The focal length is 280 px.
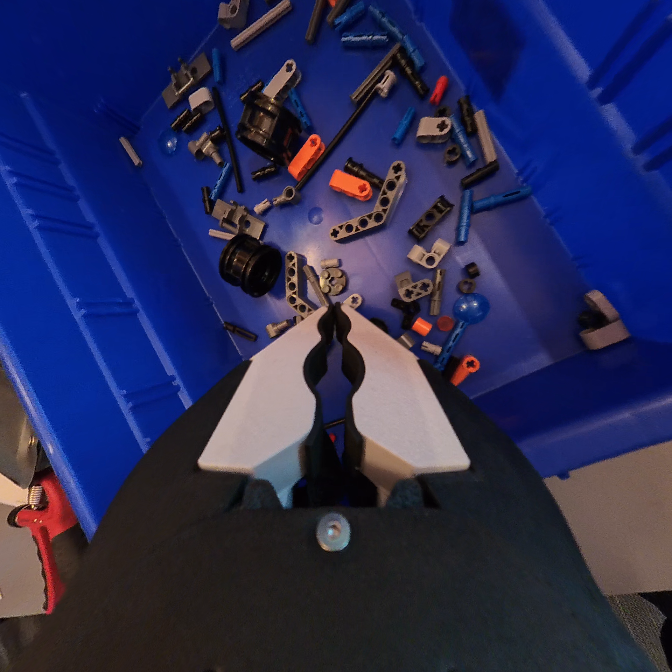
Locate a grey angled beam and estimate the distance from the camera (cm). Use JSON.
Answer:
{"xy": [379, 216], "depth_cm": 15.0}

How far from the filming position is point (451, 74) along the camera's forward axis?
0.440 feet

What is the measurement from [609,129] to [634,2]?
0.090 ft

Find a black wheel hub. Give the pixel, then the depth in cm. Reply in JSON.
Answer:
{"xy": [251, 265], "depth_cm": 14.7}

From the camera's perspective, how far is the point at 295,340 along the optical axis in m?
0.105

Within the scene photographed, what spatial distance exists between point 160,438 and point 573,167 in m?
0.158

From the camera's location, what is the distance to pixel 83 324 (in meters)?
0.123

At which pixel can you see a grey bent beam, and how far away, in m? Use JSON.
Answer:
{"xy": [296, 287], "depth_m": 0.163}

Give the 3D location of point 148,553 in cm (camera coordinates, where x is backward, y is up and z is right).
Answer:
(-5.0, -3.8, -3.3)

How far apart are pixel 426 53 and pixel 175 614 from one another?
21.2 cm

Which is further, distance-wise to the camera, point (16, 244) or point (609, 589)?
point (609, 589)

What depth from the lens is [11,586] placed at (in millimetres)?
397

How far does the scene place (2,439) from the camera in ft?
0.997

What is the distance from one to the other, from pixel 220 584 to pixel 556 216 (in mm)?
166

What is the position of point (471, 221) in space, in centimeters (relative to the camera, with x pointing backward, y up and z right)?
(-13.9, 5.6, 6.7)

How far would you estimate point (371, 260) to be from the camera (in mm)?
156

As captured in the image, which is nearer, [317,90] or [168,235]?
[317,90]

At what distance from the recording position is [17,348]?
0.103m

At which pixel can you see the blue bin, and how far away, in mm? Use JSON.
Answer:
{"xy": [109, 327], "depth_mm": 132}

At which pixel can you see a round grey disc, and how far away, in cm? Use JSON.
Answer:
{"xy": [333, 281], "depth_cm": 16.4}

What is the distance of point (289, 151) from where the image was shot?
152 mm

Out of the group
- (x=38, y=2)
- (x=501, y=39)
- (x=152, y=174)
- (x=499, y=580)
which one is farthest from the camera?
(x=152, y=174)
